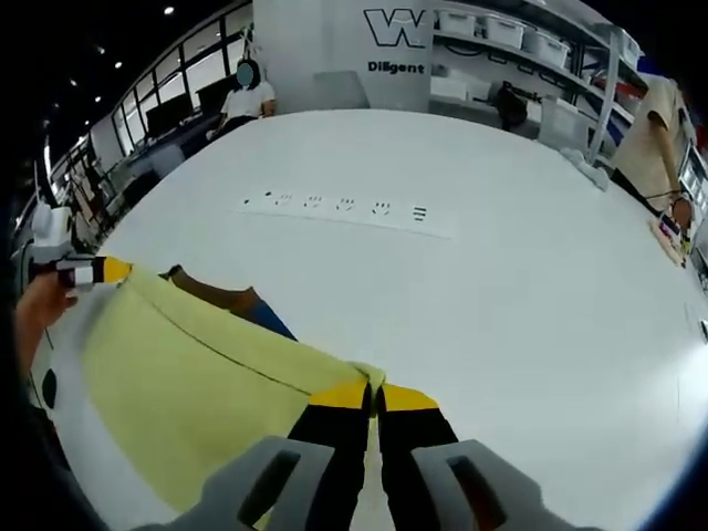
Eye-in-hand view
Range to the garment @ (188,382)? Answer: approximately 0.127 meters
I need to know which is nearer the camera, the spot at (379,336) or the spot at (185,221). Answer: the spot at (379,336)
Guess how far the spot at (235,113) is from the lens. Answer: approximately 1.318 meters
